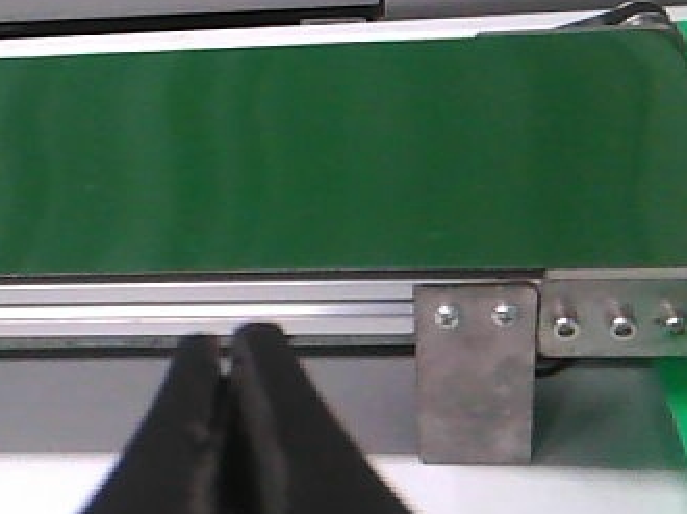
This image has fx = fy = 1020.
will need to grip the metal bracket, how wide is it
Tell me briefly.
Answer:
33 millimeters, roughly.
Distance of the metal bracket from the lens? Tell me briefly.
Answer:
The depth is 302 millimeters.
